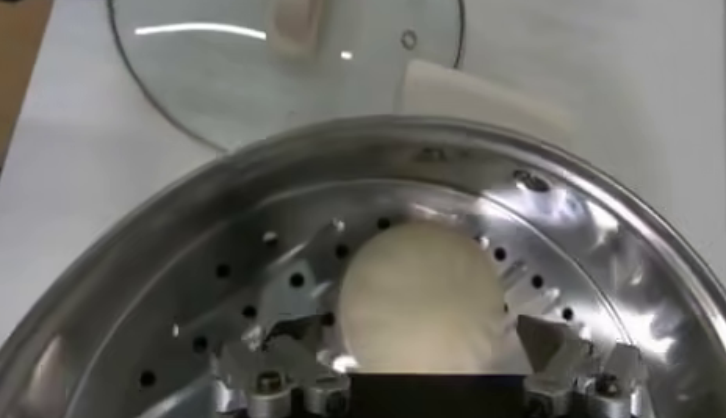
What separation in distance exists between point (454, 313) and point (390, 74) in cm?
25.0

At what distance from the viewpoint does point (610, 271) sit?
242 millimetres

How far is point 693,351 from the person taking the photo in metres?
0.199

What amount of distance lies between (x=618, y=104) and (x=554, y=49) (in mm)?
78

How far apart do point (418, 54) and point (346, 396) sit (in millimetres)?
341

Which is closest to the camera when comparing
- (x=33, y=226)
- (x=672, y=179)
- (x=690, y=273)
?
(x=690, y=273)

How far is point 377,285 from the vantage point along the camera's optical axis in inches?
9.13

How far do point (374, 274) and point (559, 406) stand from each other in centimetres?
10.8

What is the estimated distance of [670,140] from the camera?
0.455m

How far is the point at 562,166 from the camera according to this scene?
22.2cm

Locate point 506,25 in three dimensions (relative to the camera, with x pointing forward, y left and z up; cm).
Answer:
(44.9, -12.9, 16.4)

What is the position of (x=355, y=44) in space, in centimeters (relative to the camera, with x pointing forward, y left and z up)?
(42.3, 0.5, 13.6)

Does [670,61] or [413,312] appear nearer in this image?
[413,312]

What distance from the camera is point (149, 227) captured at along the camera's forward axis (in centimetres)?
20.1

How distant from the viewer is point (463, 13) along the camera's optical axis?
436 millimetres

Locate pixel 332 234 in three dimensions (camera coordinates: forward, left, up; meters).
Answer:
(0.243, 0.014, -0.012)

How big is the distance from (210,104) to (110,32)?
9.4 cm

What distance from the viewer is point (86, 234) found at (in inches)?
14.69

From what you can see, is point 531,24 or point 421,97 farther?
point 531,24

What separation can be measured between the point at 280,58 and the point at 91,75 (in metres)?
0.140

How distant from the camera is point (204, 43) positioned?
0.405 metres

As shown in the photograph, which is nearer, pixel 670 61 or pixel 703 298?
pixel 703 298

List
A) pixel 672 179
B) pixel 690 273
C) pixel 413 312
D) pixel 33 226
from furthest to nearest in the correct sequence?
pixel 672 179
pixel 33 226
pixel 413 312
pixel 690 273
